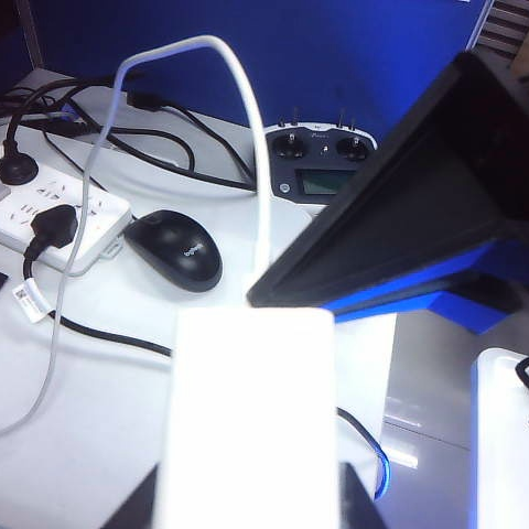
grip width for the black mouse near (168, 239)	59 millimetres
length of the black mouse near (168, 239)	100 millimetres
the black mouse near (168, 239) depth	476 millimetres
